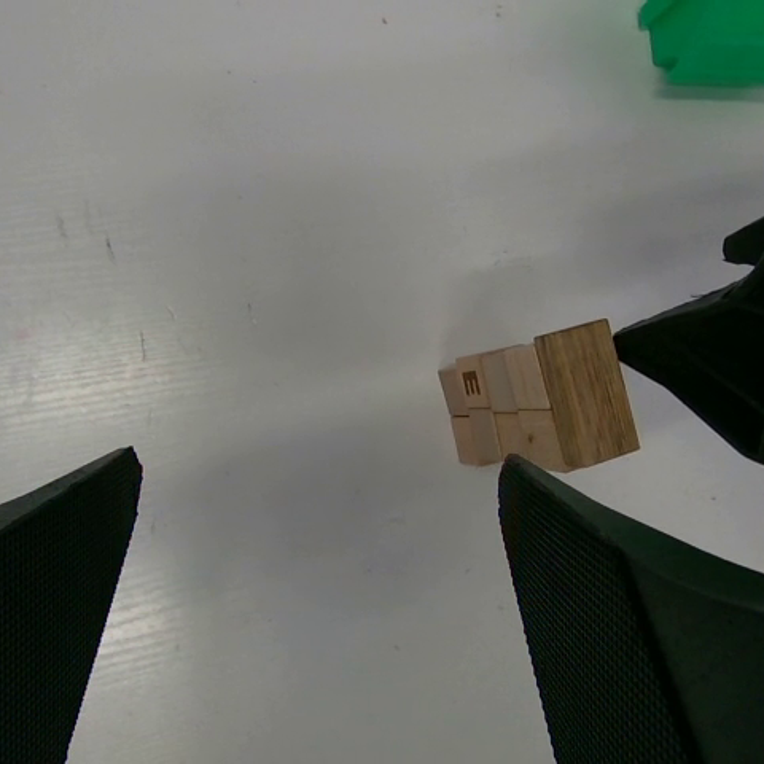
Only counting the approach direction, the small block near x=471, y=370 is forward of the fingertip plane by 146 mm.
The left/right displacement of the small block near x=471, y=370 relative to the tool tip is 77 mm to the right.
